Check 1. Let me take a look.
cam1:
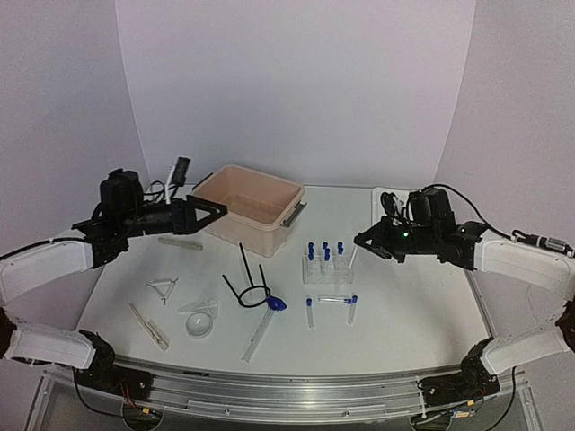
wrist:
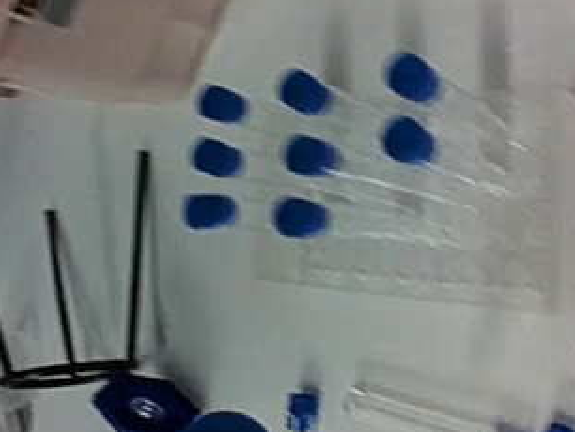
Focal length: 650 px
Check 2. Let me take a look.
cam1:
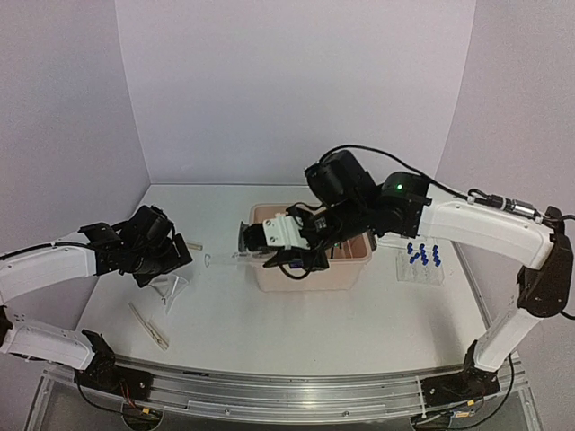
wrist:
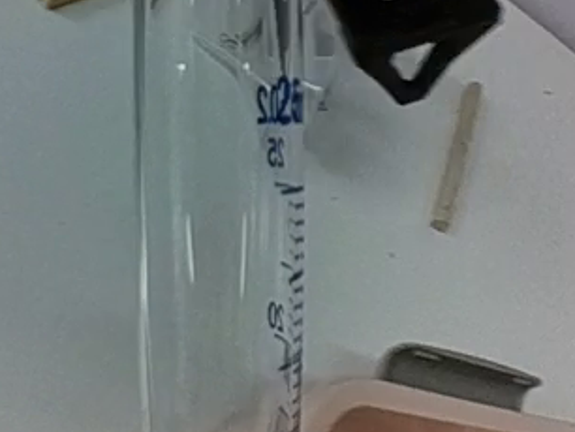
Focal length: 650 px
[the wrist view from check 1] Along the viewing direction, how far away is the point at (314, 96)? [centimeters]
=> 20.9
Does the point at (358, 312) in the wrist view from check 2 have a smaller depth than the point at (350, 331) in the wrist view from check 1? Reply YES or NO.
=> NO
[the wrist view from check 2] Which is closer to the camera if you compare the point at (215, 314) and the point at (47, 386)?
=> point at (215, 314)
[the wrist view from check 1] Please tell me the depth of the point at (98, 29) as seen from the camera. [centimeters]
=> 28.5
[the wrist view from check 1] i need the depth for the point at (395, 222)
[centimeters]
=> 27.7
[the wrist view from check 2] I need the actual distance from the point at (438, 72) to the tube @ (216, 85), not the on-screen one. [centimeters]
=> 22.8
